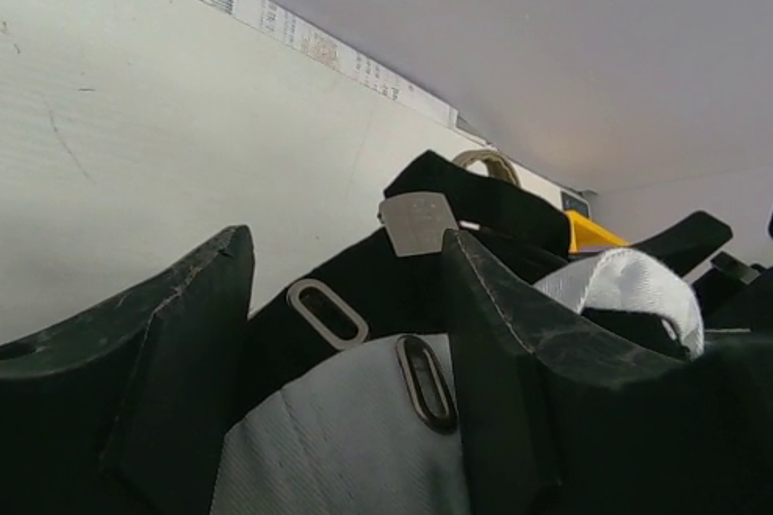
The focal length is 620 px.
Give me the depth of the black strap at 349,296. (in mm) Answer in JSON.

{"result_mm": 143}

